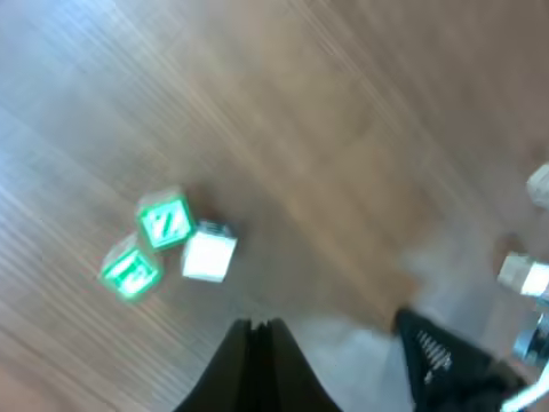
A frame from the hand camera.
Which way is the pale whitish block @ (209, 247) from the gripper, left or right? With the gripper as reference, the pale whitish block @ (209, 247) sits to the left.
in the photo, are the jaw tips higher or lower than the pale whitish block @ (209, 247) In the photo, the jaw tips appear lower than the pale whitish block @ (209, 247).
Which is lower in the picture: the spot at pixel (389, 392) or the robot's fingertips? The spot at pixel (389, 392) is lower in the picture.
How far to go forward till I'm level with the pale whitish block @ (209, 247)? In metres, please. Along the gripper's pointing direction, the pale whitish block @ (209, 247) lies ahead of the fingertips by 0.149 metres.
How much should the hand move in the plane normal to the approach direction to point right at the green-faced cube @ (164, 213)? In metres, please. In the gripper's frame, pointing the fingers straight at the green-faced cube @ (164, 213) calls for a shift of 0.064 metres to the left and 0.039 metres down.
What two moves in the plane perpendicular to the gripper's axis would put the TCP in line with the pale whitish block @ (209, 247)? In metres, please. The in-plane displacement from the gripper axis to the pale whitish block @ (209, 247) amounts to 0.036 metres to the left and 0.067 metres down.
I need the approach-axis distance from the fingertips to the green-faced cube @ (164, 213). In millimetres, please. In the gripper's forward direction, the gap from the tips to the green-faced cube @ (164, 213) measures 147 millimetres.
